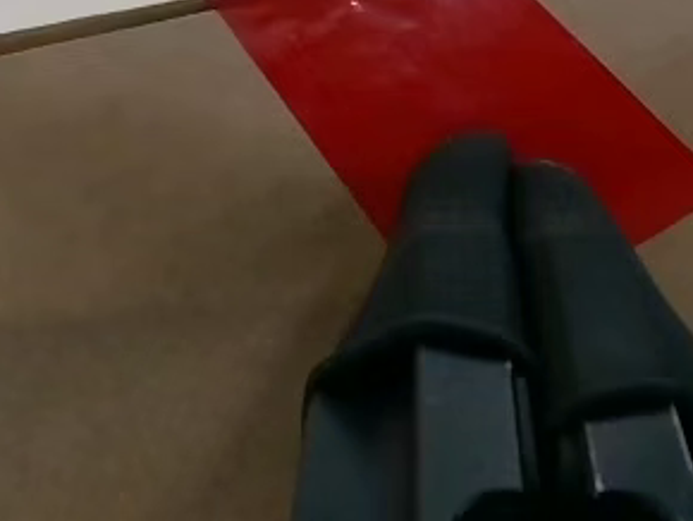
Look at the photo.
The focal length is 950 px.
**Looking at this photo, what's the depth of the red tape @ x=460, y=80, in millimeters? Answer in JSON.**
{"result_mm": 130}

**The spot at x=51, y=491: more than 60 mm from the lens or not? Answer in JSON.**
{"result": true}

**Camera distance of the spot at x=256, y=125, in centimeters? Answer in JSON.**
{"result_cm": 12.1}

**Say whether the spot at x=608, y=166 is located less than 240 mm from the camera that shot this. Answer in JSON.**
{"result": true}

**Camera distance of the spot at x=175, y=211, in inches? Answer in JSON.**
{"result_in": 4.4}

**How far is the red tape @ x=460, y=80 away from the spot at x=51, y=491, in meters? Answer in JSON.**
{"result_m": 0.074}

